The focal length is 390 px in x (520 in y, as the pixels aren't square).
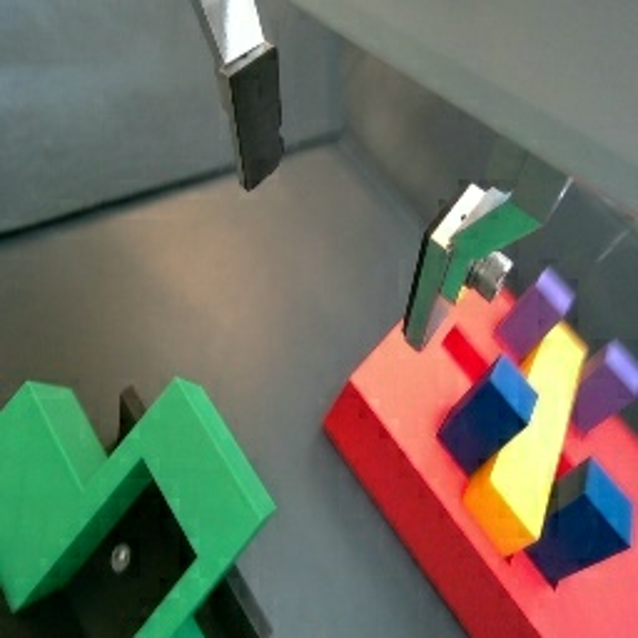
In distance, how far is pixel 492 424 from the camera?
249 millimetres

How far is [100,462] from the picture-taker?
0.639ft

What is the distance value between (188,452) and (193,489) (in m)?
0.012

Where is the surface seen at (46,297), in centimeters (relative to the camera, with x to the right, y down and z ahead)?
(-18.6, -1.1, 27.0)

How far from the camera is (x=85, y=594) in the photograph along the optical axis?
0.195m

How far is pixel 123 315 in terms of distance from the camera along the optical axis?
0.944 feet

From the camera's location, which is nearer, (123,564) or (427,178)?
(123,564)

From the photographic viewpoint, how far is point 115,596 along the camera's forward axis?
0.199 metres

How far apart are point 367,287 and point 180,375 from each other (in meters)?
0.214

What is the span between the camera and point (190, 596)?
15.8cm

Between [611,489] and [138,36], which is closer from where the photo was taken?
[611,489]

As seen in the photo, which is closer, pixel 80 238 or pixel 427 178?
pixel 80 238

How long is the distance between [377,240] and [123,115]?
0.936ft

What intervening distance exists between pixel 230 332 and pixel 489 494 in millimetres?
208

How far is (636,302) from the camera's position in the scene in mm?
414

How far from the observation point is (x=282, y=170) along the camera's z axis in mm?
463

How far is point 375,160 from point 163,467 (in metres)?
0.464

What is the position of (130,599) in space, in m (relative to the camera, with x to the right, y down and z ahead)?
(-0.094, 0.110, 0.201)

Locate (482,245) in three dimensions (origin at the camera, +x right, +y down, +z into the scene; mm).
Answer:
(42, -13, 95)

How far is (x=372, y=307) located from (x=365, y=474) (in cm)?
15.2

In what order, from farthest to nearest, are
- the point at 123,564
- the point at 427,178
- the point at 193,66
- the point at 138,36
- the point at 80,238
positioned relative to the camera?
the point at 427,178, the point at 193,66, the point at 138,36, the point at 80,238, the point at 123,564

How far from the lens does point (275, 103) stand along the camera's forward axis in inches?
5.94

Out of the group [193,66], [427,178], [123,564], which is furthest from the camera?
[427,178]
